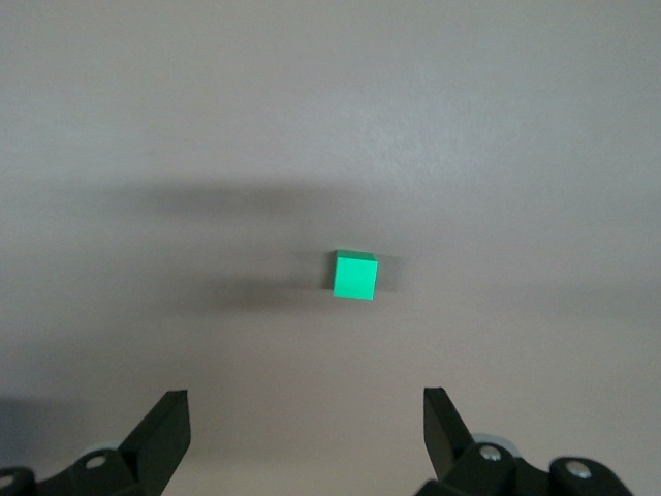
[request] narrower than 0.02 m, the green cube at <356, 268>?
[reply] no
